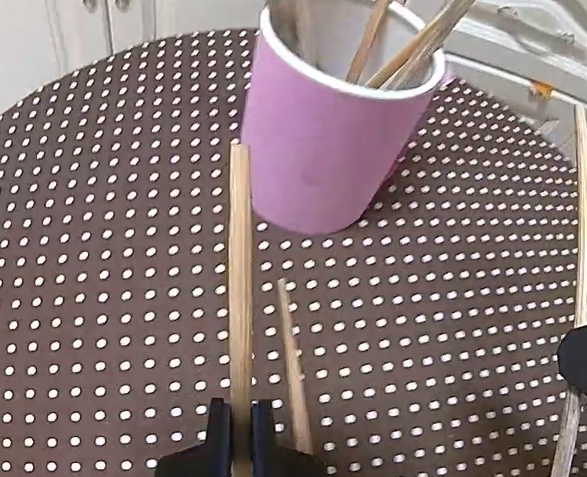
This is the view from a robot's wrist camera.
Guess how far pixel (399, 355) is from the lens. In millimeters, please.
238 millimeters
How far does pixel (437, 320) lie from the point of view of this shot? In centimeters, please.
25.2 centimeters
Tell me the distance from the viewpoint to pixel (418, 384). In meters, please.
0.233 meters
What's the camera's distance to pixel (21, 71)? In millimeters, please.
672 millimeters
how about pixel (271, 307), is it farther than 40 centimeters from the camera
No
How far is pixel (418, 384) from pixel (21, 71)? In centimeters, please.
75.5 centimeters
